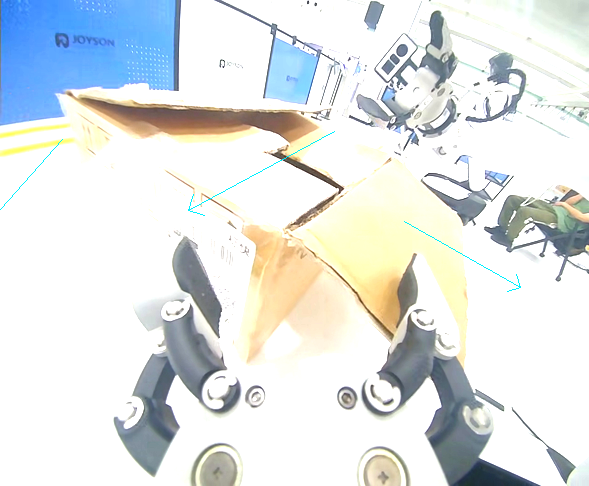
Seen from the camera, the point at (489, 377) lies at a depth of 1.00 metres.
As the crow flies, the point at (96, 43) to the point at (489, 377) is 3.15 metres.
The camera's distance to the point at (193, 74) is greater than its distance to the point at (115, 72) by 0.53 metres.
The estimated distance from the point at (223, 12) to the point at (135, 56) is 1.02 metres.
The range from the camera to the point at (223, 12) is 1.99 metres.
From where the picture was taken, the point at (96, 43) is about 1.36 metres away.
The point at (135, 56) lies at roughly 1.62 metres from the camera.
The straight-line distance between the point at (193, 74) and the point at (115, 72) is 0.74 metres.
